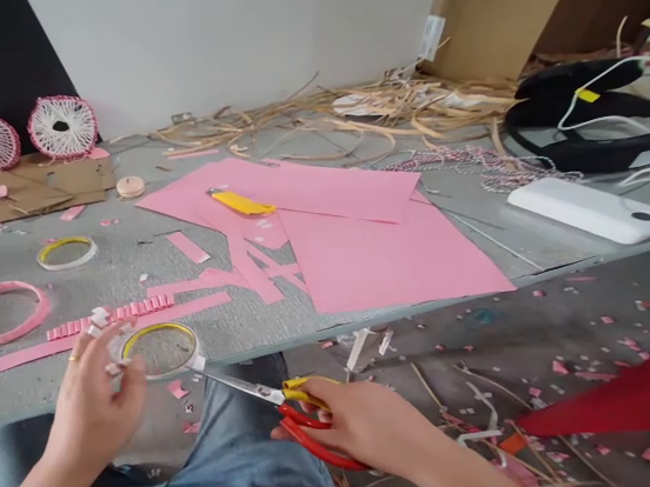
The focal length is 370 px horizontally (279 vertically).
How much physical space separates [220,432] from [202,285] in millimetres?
288

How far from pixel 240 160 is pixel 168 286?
41.9 cm

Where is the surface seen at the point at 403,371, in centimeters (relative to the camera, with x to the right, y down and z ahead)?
(24.4, 54.4, 122.5)

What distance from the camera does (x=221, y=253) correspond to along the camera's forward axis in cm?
49.9

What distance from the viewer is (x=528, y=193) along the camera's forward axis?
1.954 ft

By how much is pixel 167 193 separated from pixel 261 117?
0.40 metres

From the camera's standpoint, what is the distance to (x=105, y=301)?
0.41 m

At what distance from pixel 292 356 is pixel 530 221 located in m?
0.95

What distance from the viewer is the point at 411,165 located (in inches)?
27.70

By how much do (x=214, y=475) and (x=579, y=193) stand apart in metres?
0.66

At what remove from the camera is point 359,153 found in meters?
0.76

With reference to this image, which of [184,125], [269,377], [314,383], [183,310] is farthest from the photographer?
[184,125]

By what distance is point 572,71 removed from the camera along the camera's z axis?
0.77 m

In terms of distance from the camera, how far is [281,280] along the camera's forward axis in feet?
1.50

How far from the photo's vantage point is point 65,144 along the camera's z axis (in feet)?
2.48

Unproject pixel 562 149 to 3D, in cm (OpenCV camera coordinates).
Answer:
(31.7, -16.7, 66.4)

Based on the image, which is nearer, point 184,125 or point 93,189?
point 93,189

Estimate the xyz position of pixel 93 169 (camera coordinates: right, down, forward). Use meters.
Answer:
(-0.484, -0.214, 0.732)

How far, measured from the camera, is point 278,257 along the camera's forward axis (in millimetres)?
493

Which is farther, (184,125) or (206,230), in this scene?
(184,125)

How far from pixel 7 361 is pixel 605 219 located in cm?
73.4

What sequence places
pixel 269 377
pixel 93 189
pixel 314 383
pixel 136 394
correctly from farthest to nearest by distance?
pixel 93 189 > pixel 269 377 > pixel 314 383 > pixel 136 394
